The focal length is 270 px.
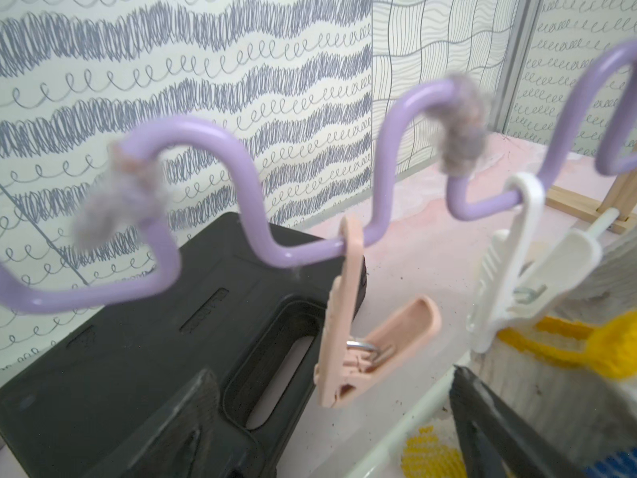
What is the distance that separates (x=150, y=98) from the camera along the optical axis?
261 millimetres

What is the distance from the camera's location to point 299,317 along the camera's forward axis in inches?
9.14

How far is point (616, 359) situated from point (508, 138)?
0.623 m

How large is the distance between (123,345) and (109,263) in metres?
0.144

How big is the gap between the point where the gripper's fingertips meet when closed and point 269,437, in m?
0.106

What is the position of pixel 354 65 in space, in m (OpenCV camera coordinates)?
(0.050, -0.222, 0.358)

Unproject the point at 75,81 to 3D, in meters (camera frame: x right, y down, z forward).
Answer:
(-0.201, -0.123, 0.230)

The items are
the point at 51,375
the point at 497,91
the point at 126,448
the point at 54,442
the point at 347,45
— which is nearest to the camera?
the point at 126,448

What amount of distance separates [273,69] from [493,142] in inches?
18.50

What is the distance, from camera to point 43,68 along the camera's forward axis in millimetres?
219

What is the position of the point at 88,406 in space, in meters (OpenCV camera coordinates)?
(-0.143, 0.098, 0.178)

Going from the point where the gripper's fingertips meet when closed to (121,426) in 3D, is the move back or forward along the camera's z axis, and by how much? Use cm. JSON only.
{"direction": "forward", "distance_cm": 7.0}

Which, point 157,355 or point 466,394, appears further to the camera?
point 157,355

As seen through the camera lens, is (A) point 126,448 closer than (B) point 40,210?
Yes

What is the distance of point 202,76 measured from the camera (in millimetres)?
273

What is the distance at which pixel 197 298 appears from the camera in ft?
0.759

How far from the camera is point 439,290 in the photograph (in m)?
0.285

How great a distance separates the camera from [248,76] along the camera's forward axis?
29.6 centimetres

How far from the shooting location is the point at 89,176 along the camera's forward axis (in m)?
0.265

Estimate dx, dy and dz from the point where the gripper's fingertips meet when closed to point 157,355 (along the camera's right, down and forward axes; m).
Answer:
(-0.119, 0.028, 0.102)

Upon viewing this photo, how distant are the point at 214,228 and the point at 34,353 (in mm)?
232

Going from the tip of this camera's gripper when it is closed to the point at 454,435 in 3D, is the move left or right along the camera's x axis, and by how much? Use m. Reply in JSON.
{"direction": "right", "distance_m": 0.091}

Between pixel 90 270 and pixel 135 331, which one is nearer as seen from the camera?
pixel 135 331

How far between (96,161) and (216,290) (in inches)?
6.47

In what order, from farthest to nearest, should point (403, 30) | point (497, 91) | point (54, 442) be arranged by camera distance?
point (497, 91) → point (403, 30) → point (54, 442)

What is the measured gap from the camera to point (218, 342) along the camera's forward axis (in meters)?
0.199

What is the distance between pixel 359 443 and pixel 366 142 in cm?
37.4
